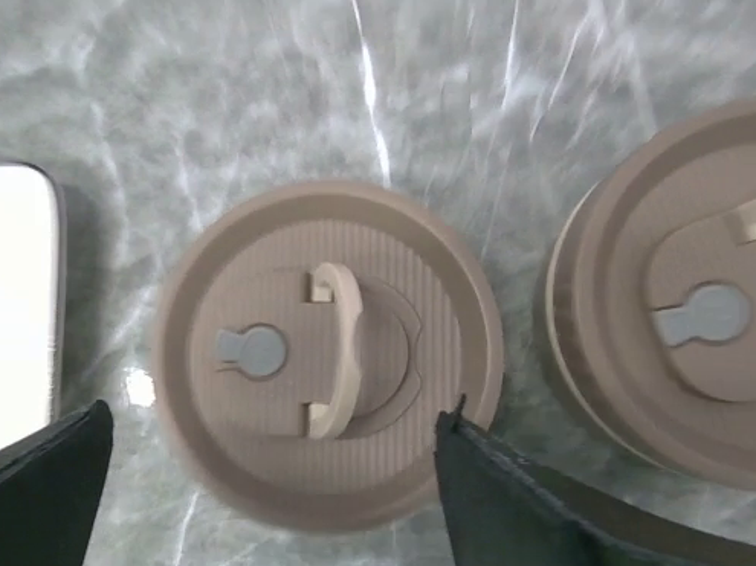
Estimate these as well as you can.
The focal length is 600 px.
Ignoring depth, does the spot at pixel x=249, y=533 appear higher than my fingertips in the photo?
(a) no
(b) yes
a
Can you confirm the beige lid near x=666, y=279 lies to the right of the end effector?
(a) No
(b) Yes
b
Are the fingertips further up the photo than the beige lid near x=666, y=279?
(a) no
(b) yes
a
